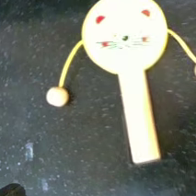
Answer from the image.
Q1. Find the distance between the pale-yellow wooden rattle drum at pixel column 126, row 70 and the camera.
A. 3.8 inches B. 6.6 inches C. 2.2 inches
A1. B

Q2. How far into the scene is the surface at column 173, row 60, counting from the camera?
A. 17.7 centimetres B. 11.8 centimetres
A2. A

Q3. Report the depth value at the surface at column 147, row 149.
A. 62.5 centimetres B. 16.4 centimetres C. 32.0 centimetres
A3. B

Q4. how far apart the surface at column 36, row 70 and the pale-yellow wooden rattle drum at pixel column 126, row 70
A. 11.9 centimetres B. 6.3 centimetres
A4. B

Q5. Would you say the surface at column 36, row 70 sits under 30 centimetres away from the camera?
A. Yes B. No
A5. A

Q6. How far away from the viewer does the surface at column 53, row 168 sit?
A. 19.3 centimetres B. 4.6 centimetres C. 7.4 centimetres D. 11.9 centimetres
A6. A

